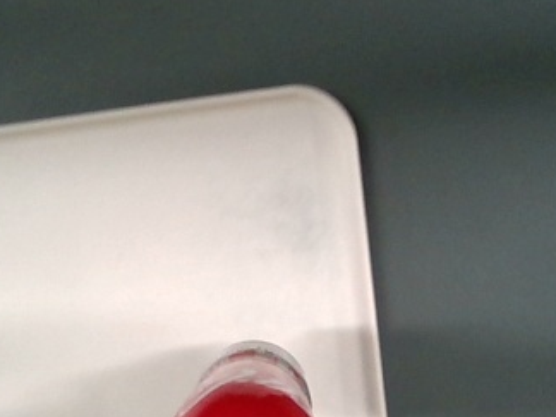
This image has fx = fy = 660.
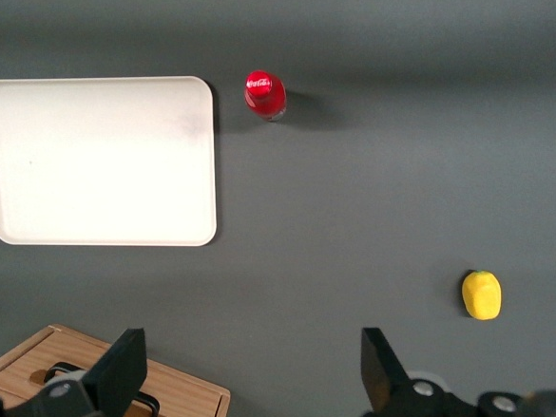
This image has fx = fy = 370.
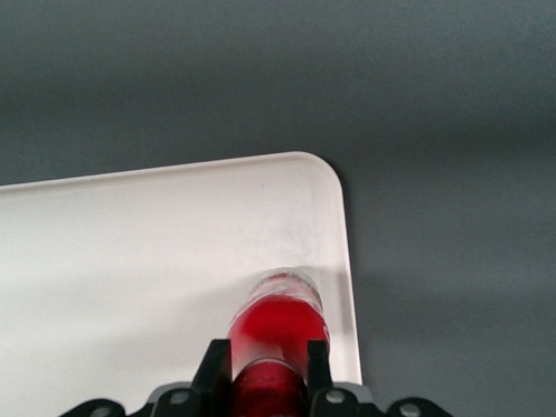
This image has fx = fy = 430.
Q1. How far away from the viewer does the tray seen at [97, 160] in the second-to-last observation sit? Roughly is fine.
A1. 0.58 m

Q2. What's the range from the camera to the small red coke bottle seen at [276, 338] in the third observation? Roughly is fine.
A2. 0.18 m

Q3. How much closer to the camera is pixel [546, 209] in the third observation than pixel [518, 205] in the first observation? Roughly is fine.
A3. 0.05 m

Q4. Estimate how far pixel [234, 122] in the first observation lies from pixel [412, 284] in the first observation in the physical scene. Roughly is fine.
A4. 0.14 m

